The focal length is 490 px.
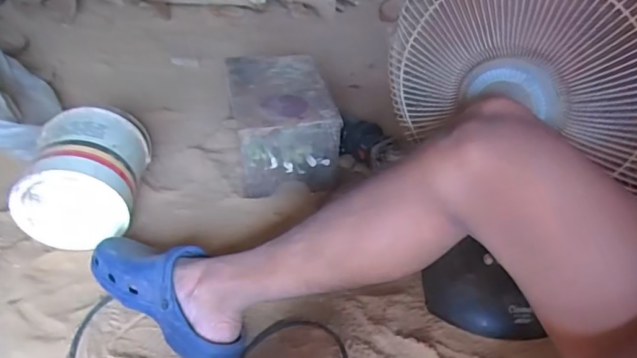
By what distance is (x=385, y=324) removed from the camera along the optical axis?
72.2 cm

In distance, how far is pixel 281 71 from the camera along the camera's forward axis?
1016 mm

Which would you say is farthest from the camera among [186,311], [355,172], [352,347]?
[355,172]

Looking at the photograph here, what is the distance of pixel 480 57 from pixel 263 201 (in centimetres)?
52.9

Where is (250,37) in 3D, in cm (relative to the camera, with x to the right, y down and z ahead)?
(-20.2, -41.8, 143.5)

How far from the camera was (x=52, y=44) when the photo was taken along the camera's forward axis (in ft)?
4.210

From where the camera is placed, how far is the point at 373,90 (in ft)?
4.450

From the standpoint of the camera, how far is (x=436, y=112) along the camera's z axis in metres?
0.576

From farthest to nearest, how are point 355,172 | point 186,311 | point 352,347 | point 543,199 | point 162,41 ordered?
point 162,41 → point 355,172 → point 352,347 → point 186,311 → point 543,199

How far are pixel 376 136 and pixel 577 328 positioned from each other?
0.684 m

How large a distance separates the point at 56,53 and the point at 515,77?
46.87 inches

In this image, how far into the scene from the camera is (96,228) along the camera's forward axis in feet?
2.579

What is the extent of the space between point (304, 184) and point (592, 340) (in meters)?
0.658

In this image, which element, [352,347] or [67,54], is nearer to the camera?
[352,347]

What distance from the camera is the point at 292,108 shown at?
89.4 cm

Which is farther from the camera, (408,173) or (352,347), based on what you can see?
(352,347)

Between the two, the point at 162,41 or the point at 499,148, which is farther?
the point at 162,41

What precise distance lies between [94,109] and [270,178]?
0.329 metres

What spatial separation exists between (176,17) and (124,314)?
985 millimetres

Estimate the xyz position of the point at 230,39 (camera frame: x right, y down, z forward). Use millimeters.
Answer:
(-259, -408, 1424)

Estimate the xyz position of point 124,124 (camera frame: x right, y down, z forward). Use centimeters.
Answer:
(-34.1, -9.6, 85.2)

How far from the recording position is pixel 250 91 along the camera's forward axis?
37.32 inches

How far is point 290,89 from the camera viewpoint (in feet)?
3.160
